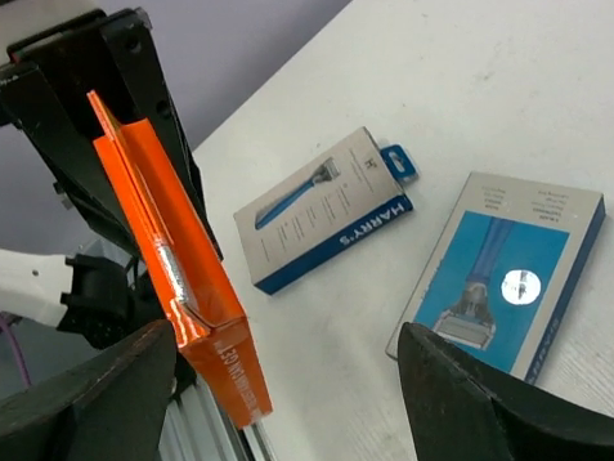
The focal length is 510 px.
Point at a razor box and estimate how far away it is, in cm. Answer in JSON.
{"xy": [497, 285], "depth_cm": 41.3}
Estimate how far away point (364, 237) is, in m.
0.55
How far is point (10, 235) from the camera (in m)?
0.81
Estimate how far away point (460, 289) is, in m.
0.43
